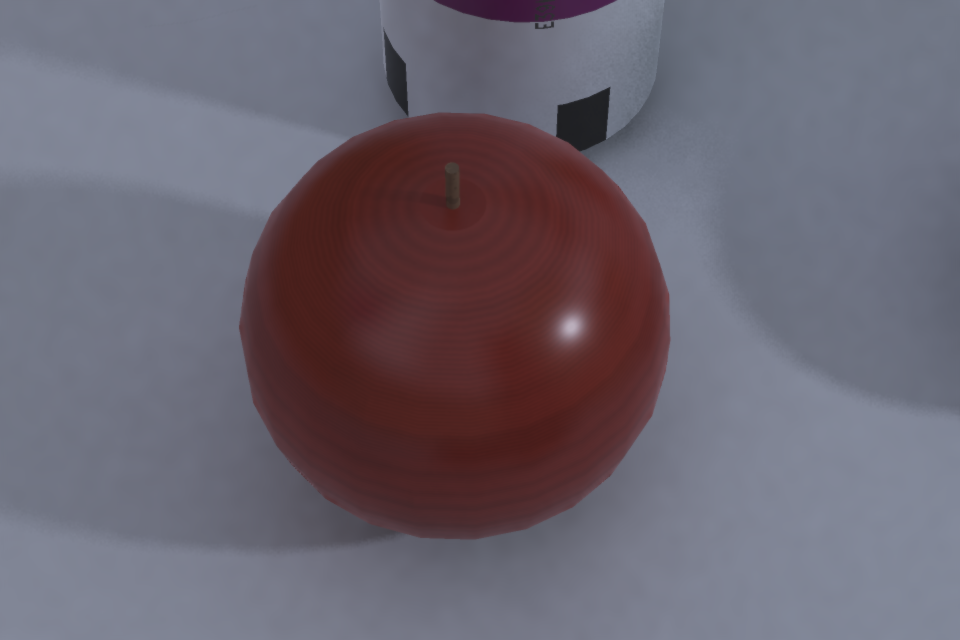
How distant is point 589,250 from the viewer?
1.119 feet

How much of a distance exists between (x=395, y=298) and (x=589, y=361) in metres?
0.04

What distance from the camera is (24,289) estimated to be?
0.42m

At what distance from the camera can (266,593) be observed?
0.38 metres

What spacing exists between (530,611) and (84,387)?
0.361ft

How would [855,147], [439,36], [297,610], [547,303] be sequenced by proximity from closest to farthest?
[547,303] → [297,610] → [439,36] → [855,147]

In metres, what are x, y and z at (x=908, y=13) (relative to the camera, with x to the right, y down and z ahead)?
(0.107, -0.077, 0.471)

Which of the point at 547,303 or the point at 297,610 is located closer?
the point at 547,303

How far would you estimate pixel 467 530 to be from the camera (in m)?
0.35

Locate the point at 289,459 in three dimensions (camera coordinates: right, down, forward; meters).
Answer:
(-0.037, 0.027, 0.362)

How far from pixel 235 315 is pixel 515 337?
0.11 meters

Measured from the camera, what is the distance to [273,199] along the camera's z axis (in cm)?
43.8

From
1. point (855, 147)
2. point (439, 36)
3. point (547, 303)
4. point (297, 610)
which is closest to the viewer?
point (547, 303)

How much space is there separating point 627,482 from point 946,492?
0.07m

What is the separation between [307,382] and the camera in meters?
0.34

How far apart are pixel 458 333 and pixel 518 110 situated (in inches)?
4.14

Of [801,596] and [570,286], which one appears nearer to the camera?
[570,286]

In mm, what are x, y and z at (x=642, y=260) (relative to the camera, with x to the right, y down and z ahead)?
(30, -11, 352)

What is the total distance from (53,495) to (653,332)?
0.437ft

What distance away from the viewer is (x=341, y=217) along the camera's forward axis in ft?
1.12

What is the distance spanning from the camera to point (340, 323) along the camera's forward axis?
335 mm

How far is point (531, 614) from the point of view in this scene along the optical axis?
378mm
